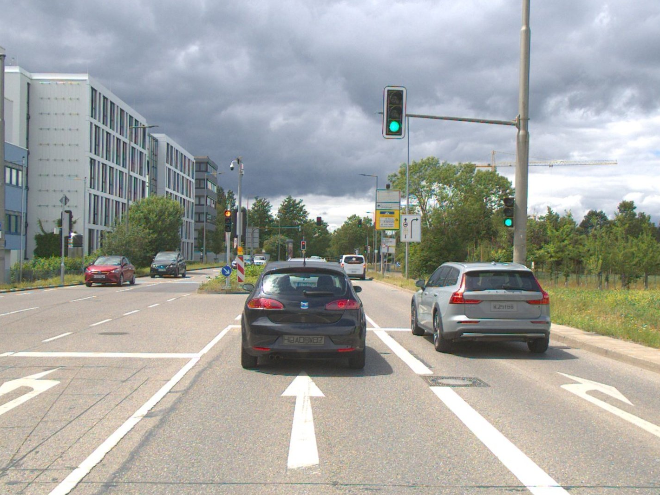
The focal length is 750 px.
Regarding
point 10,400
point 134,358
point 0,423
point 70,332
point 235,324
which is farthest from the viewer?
point 235,324

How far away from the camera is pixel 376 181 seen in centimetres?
7903

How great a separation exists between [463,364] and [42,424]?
6242 millimetres

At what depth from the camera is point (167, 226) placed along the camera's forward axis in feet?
194

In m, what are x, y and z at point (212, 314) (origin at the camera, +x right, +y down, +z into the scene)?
(-3.10, 1.69, 19.69)

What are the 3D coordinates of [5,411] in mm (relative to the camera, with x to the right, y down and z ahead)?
(-3195, 1543, 7339)

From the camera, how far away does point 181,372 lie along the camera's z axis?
32.3 ft

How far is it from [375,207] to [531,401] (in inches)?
2326

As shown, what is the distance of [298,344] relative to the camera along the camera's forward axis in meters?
9.69

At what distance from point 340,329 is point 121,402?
2.96 metres

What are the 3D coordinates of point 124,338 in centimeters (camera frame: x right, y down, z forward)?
(-383, 162, 1391)

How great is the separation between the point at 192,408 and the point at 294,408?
104 cm

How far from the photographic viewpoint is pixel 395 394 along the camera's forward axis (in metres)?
8.45

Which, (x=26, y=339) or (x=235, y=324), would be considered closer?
(x=26, y=339)

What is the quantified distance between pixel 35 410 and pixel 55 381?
71.0 inches

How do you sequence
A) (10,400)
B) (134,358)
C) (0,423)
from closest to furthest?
(0,423) < (10,400) < (134,358)

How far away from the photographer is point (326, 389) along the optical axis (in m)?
8.67

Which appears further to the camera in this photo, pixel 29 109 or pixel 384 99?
pixel 29 109

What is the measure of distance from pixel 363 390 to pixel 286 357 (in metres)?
1.27

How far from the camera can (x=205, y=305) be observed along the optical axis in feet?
76.6

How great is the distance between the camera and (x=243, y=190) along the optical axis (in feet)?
127

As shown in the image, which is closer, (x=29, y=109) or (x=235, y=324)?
(x=235, y=324)

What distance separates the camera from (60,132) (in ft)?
252
